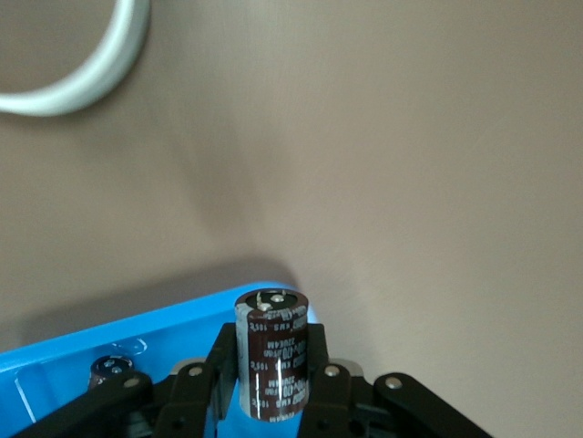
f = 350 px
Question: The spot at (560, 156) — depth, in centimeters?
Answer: 26.9 centimeters

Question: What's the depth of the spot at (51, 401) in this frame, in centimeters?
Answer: 28.2 centimeters

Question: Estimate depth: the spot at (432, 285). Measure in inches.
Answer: 11.1 inches

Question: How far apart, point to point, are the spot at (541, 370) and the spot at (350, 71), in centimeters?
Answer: 29.4 centimeters

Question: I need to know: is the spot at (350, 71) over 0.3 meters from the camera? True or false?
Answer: false

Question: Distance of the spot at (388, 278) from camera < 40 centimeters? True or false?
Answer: true

